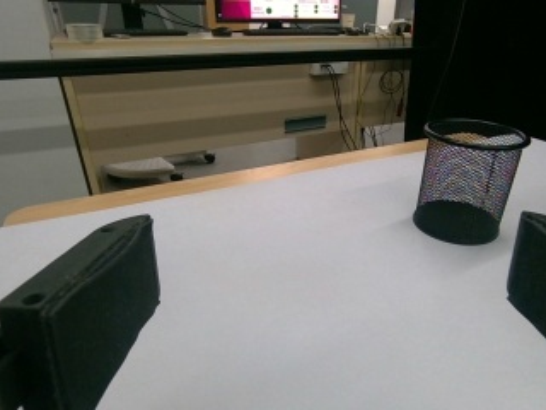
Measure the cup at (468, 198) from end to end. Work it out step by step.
True size ≈ 12.4 cm
Edges: (463, 242), (479, 120)
Size in pixels = √((479 − 463)² + (242 − 120)²) = 123 px
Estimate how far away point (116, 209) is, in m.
0.405
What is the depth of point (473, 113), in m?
1.556
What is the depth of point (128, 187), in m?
1.921
